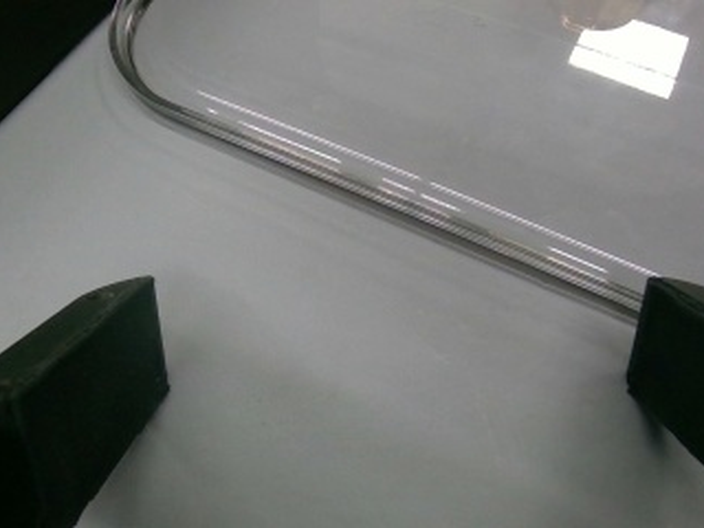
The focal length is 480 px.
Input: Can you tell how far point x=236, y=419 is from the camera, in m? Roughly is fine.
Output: 0.13 m from the camera.
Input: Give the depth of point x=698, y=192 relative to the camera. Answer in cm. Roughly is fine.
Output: Depth: 16 cm.
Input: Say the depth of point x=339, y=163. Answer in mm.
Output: The camera is 164 mm from point x=339, y=163.
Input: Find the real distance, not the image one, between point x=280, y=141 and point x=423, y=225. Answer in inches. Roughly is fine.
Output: Looks like 2 in.
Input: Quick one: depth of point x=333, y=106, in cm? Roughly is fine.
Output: Somewhere near 17 cm.
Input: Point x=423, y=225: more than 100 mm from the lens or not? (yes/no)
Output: yes
